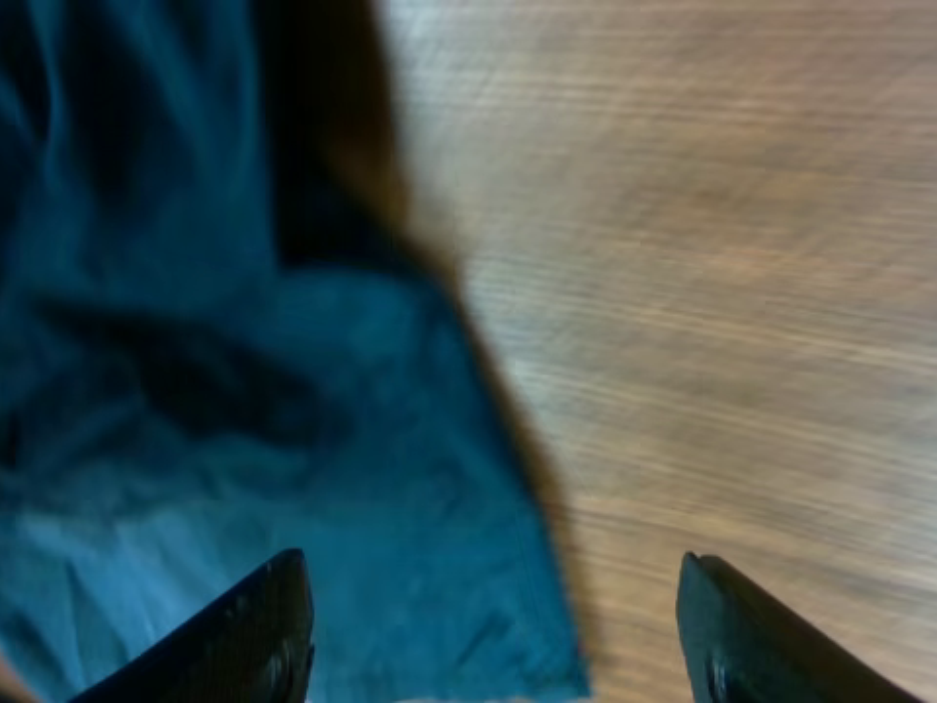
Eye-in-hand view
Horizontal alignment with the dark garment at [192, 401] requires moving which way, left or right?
left
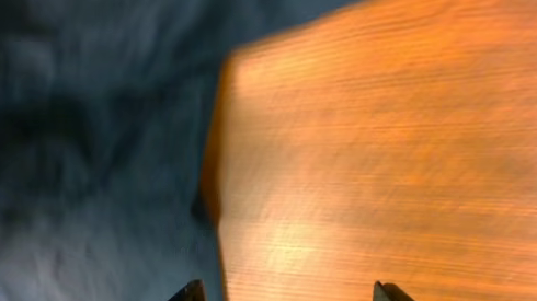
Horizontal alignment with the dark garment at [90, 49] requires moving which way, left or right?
left
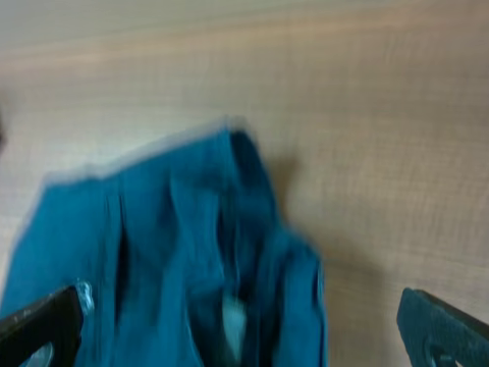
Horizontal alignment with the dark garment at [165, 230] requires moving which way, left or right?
left
